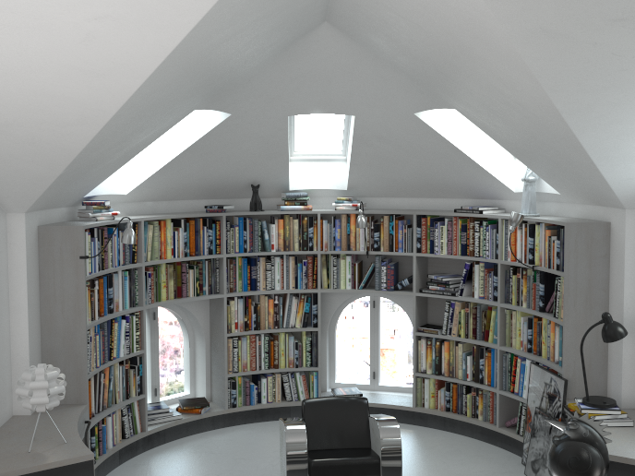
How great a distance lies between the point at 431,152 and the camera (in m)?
7.21

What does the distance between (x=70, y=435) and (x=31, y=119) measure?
2.25m

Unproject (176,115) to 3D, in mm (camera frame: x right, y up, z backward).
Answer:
(-1019, 886, -5894)

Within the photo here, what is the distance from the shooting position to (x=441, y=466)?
684 cm

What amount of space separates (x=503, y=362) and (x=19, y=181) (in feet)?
14.1

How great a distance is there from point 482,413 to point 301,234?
2373 mm

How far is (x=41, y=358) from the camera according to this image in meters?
6.21

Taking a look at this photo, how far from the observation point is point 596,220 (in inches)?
255

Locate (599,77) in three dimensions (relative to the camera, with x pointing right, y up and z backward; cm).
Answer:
(142, 81, -410)

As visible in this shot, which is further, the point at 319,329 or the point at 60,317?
the point at 319,329

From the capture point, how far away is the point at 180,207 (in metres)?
7.78

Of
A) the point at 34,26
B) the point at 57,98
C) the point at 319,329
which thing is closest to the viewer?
the point at 34,26

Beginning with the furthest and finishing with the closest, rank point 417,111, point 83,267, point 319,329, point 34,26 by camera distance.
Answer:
1. point 319,329
2. point 417,111
3. point 83,267
4. point 34,26

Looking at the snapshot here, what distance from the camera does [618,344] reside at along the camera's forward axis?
613 cm

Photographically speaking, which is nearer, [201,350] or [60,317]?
[60,317]

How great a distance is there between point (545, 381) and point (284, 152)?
9.87ft

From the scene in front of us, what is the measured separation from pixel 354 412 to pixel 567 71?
3.23m

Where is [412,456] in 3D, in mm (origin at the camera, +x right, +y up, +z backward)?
(812, -1872, -7075)

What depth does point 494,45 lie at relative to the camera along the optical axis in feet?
13.1

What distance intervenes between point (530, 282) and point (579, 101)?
2.82m

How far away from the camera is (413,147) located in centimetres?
723

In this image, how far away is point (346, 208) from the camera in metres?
7.94

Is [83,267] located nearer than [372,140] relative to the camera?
Yes
